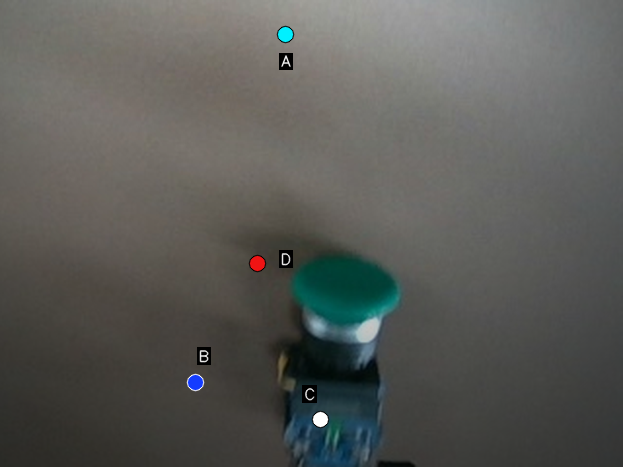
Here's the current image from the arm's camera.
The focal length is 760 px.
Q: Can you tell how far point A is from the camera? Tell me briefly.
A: In this image, the depth of point A is roughly 10 in.
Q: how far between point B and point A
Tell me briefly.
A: Between point B and point A, the distance is 6 in.
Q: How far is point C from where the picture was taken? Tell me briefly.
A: Point C is at a depth of 11 in.
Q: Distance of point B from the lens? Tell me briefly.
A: The distance from the camera to point B is 12 in.
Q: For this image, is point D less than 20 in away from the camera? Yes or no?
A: Yes.
